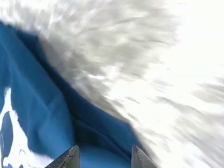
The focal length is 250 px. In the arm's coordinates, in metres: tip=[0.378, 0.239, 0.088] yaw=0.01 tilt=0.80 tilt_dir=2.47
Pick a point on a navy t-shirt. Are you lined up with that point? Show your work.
Navy t-shirt: at (51, 116)
Where the gripper would land, going straight down: (165, 115)
Error right in the image ≈ -0.087 m
Error up in the image ≈ -0.008 m
Image right, in the arm's axes = (cos(yaw), sin(yaw)) = (cos(0.01), sin(0.01)) = (1.000, 0.010)
Image up, in the arm's axes = (-sin(yaw), cos(yaw)) = (-0.010, 1.000)
Move = error right · image right + error up · image up = -0.087 · (1.000, 0.010) + (-0.008) · (-0.010, 1.000) = (-0.087, -0.009) m
Target = tip + move = (0.378, 0.239) + (-0.087, -0.009) = (0.291, 0.230) m
Length of the move = √((-0.087)² + (-0.009)²) = 0.087 m
Lined up (within 0.02 m)? 0.087 ≥ 0.02, so no
